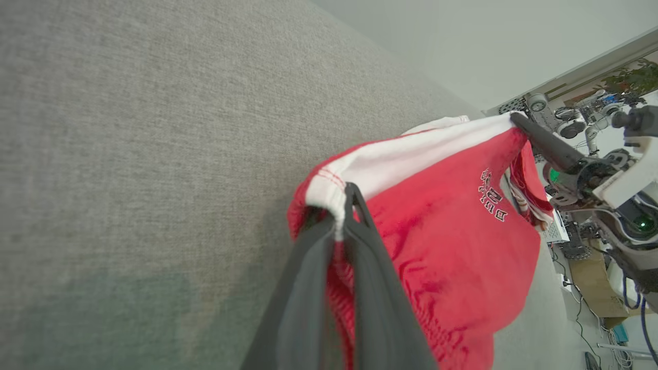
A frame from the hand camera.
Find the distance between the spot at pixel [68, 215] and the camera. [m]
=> 0.079 metres.
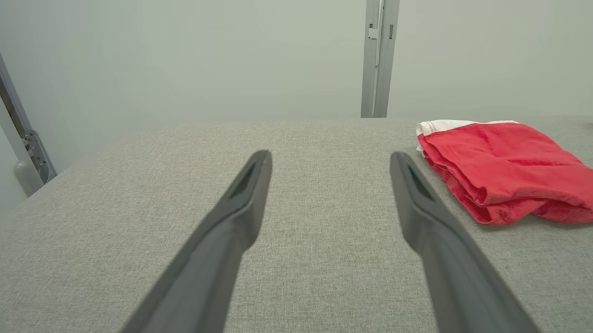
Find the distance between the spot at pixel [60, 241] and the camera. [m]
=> 0.305 metres.
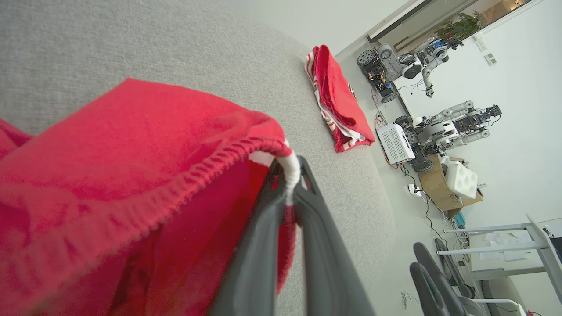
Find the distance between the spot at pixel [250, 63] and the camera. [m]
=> 0.272 metres.
